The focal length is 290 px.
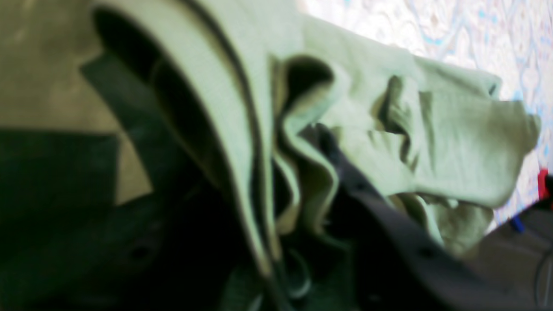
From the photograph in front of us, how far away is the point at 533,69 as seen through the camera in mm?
427

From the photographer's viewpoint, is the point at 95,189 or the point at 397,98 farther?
the point at 397,98

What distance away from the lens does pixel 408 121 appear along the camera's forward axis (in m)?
0.197

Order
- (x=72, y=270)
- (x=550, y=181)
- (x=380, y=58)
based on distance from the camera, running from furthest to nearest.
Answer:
(x=550, y=181) > (x=380, y=58) > (x=72, y=270)

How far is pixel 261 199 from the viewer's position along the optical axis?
8.6 cm

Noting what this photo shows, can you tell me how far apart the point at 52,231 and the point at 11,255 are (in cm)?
1.3

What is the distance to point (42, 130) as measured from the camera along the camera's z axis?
11.4cm

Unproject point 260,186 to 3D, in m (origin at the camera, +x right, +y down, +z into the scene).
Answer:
(-0.004, 0.009, 0.086)

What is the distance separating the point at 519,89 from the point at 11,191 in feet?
1.805

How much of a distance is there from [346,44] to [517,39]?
359mm

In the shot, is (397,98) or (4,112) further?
(397,98)

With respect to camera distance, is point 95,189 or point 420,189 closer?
point 95,189

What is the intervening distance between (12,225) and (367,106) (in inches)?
7.34

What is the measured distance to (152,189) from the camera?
121 mm

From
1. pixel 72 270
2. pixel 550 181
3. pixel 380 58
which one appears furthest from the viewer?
pixel 550 181

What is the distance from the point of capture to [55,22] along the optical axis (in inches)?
4.49

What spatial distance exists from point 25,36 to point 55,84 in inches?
0.73

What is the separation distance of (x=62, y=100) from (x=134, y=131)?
0.099 ft

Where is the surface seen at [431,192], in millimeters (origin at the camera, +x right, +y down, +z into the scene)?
(113, 27, 204)

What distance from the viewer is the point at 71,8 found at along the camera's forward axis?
11.6 centimetres

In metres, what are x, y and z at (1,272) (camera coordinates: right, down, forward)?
(-0.092, 0.039, 0.099)

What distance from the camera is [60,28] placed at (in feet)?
0.377

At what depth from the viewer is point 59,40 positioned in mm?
115
